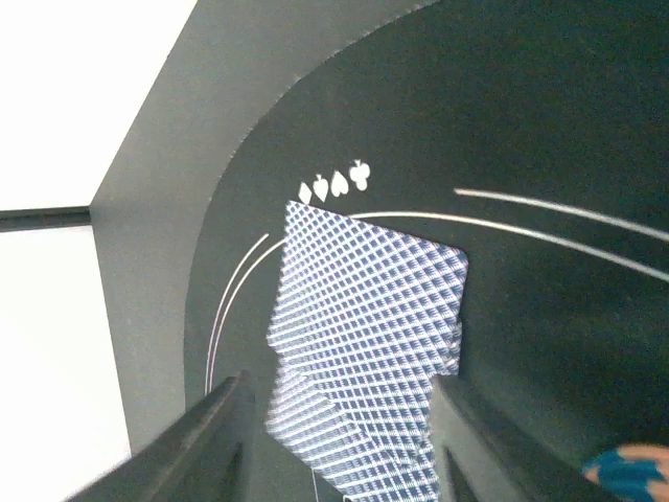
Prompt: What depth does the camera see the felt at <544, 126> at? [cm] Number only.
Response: 8.4

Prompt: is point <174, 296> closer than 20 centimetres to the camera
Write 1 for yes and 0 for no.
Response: 0

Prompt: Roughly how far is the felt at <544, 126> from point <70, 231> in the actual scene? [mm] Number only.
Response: 767

